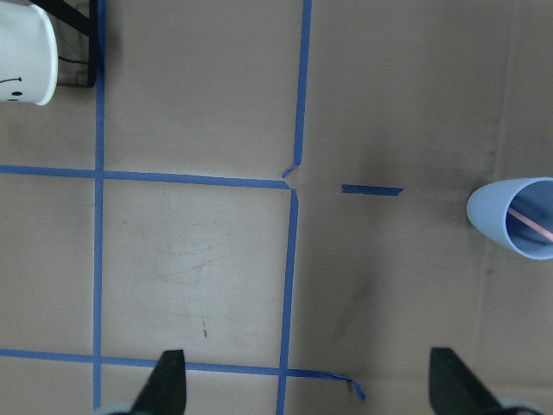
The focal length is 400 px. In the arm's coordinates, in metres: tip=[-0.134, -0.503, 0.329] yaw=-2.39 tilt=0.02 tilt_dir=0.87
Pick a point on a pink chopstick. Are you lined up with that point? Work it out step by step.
Pink chopstick: at (529, 222)
Where the gripper would land: (294, 226)
Offset right in the image ≈ 0.260 m
Offset up in the image ≈ 0.010 m
Image right, in the arm's axes = (cos(yaw), sin(yaw)) = (cos(-2.39), sin(-2.39)) = (-0.731, -0.683)
Image up, in the arm's axes = (-sin(yaw), cos(yaw)) = (0.683, -0.731)
Move = offset right · image right + offset up · image up = 0.260 · (-0.731, -0.683) + 0.010 · (0.683, -0.731) = (-0.183, -0.185) m
New position = tip + move = (-0.134, -0.503) + (-0.183, -0.185) = (-0.317, -0.688) m
Distance to move = √((-0.183)² + (-0.185)²) = 0.260 m
Lined up (within 0.02 m)? 0.260 ≥ 0.02, so no
